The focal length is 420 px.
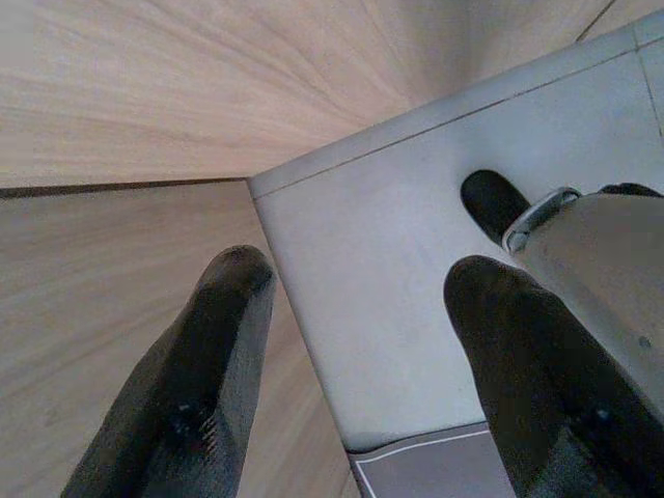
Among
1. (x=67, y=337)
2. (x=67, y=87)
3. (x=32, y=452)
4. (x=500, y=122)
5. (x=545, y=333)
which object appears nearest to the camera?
(x=545, y=333)

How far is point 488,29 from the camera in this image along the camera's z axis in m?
0.35

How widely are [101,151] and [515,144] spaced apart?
51.8 cm

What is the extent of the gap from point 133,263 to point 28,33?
0.30 m

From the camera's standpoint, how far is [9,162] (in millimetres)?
260

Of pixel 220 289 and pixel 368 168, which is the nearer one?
pixel 220 289

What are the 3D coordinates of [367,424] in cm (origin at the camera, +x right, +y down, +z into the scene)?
(5.6, 31.5, 74.0)

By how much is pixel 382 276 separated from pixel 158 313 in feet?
1.20

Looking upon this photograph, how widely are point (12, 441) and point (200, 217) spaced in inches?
12.24

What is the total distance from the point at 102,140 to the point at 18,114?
0.07 m

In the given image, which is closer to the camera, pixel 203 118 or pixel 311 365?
pixel 203 118

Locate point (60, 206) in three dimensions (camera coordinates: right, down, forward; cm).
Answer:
(-23.5, -3.4, 35.7)

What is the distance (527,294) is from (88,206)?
40.5 centimetres

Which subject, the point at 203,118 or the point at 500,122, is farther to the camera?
the point at 500,122

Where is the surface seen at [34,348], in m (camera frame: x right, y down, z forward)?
(-0.224, 0.076, 0.310)

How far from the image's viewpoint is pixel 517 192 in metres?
0.59

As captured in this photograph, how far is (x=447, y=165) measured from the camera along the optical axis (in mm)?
623

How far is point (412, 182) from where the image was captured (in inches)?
25.26

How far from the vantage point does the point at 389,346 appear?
70.4cm

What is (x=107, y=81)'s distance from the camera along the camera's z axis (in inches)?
7.87

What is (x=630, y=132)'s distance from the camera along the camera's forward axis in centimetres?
55.3

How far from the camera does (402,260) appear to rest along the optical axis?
2.204 feet

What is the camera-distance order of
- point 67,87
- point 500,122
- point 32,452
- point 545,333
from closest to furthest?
point 545,333
point 67,87
point 32,452
point 500,122
